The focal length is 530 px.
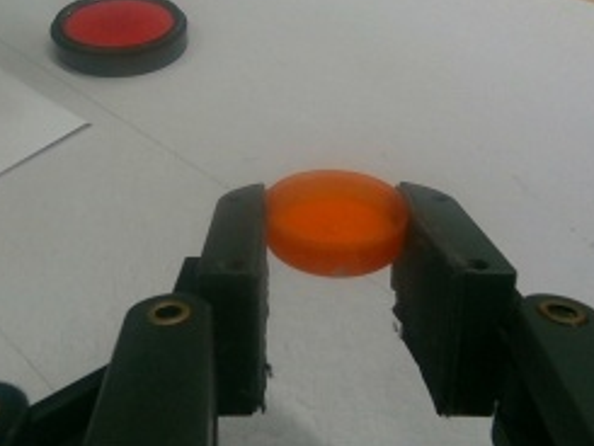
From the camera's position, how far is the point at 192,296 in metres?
0.072

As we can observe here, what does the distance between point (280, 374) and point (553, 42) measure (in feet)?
0.864

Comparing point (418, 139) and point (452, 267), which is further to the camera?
point (418, 139)

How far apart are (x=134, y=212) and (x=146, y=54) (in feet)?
0.314

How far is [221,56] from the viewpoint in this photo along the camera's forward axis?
0.272 metres

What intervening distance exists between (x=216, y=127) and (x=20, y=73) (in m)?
0.105

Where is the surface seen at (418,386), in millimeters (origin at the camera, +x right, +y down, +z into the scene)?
(35, 48, 157)

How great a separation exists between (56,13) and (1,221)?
163 millimetres

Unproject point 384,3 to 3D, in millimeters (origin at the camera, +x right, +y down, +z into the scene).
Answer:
(55, -139, 327)

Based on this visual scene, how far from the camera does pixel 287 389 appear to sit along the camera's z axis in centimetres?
15.3

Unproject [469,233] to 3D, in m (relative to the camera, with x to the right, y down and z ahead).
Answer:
(0.027, 0.002, 0.082)

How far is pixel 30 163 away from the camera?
0.681ft

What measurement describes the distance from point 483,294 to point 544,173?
176 mm

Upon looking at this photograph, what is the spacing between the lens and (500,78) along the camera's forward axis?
0.275 m

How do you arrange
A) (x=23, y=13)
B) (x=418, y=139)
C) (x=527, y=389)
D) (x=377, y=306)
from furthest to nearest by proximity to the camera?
(x=23, y=13) > (x=418, y=139) > (x=377, y=306) > (x=527, y=389)

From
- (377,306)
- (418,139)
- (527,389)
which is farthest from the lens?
(418,139)

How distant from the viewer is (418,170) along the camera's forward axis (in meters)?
0.221

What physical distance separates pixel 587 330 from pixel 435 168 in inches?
6.37

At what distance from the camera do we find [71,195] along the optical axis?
19.8 cm

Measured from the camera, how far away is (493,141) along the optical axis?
0.783ft

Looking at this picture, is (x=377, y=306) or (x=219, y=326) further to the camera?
(x=377, y=306)

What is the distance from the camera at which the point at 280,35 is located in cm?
29.2
